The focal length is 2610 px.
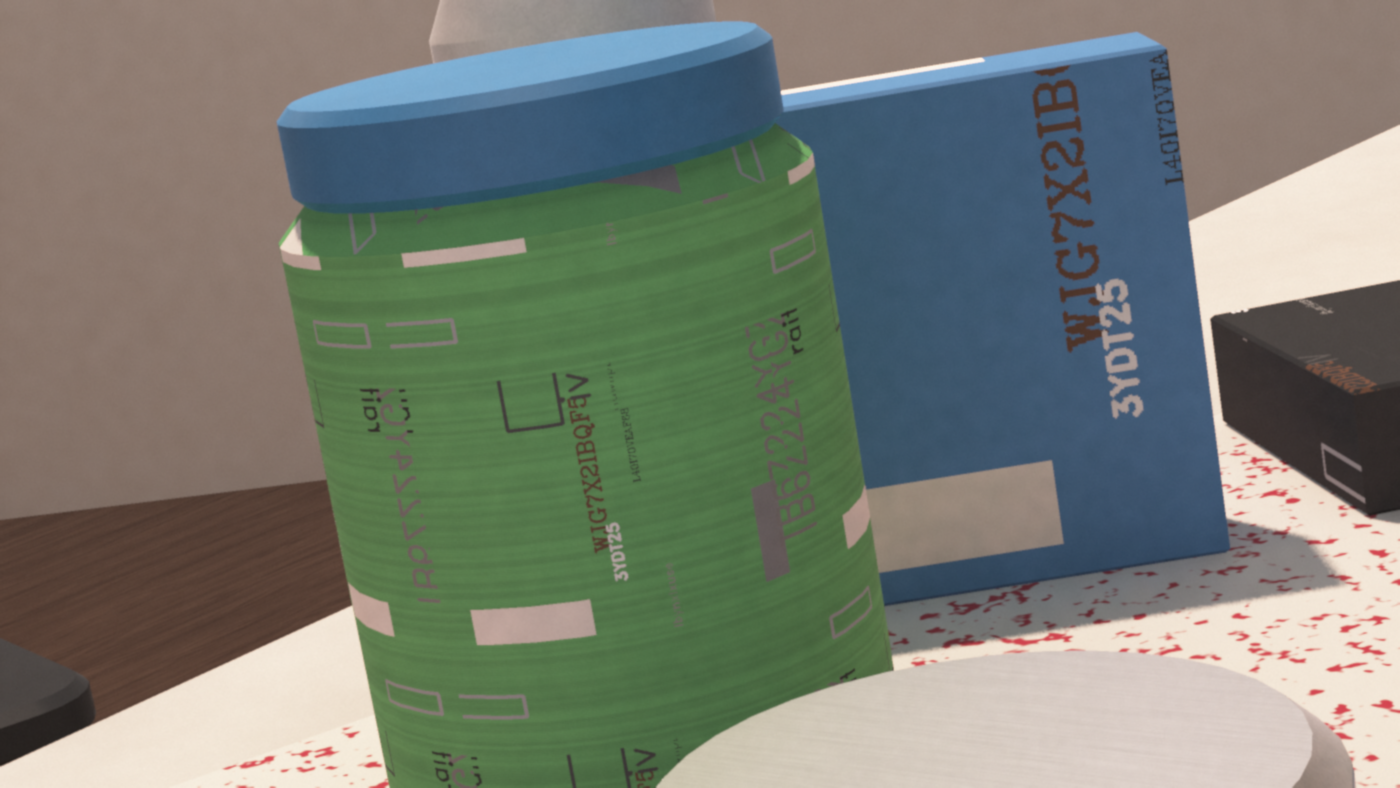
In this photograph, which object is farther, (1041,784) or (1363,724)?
(1363,724)

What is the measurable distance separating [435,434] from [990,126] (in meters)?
0.14

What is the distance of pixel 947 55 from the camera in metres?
3.55

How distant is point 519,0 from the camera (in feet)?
1.64

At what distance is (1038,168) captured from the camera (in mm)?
463

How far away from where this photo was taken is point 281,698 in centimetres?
49.8

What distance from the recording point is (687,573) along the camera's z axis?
370mm

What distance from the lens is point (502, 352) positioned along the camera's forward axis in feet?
1.19

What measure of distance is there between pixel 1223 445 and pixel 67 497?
11.592ft

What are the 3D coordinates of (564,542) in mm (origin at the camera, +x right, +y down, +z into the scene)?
(-19, 21, 367)

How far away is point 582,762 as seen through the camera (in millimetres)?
375

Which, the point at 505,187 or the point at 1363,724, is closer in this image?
the point at 505,187

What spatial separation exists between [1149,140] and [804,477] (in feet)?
0.39

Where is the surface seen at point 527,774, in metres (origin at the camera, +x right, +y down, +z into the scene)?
(-0.025, 0.055, 0.377)

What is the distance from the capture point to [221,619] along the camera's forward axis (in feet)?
10.49

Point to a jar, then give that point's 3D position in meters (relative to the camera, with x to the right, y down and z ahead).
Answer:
(579,404), at (-0.017, 0.001, 0.363)

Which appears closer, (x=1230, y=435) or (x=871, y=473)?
(x=871, y=473)

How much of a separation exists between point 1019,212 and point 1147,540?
0.07 m
